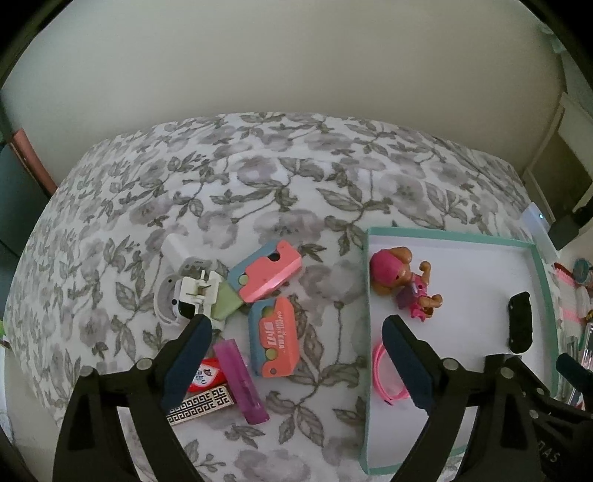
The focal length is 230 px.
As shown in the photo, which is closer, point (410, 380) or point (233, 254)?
point (410, 380)

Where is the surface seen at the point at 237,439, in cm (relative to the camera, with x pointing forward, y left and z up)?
(15.2, 5.3, -16.7)

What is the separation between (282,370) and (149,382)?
0.408 feet

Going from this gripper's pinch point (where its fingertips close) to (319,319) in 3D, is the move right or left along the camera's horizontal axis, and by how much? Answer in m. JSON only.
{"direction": "right", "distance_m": 0.022}

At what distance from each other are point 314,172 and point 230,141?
0.587ft

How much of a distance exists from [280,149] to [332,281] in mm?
225

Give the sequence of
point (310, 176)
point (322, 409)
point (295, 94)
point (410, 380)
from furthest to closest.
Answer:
point (295, 94)
point (310, 176)
point (322, 409)
point (410, 380)

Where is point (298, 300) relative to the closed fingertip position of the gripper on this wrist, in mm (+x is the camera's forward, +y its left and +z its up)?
(87, -3, -9)

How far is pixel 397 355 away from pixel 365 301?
122 millimetres

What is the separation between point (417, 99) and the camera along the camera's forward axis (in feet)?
1.101

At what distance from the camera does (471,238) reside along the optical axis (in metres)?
0.213

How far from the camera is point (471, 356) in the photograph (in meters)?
0.169

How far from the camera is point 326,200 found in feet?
0.899

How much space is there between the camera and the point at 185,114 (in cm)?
44.2

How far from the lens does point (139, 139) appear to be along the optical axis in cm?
42.0

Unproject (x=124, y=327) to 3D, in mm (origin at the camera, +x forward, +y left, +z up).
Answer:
(204, 203, -86)

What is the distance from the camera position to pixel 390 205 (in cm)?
26.7

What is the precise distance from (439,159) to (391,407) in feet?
1.238

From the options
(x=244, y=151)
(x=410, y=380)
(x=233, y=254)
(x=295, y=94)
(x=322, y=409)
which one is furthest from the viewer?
(x=295, y=94)

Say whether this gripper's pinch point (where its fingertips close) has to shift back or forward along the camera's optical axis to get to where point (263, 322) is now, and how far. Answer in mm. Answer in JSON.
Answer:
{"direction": "forward", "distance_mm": 58}

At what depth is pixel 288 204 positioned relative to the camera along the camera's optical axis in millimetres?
274

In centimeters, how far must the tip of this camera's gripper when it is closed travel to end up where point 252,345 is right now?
7.7

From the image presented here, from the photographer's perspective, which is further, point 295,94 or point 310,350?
point 295,94

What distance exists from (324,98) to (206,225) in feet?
1.155

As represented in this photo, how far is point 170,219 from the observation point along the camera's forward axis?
27.7 centimetres

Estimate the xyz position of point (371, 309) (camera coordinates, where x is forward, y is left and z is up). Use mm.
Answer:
(204, -73, -52)

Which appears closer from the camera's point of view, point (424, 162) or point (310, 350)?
point (310, 350)
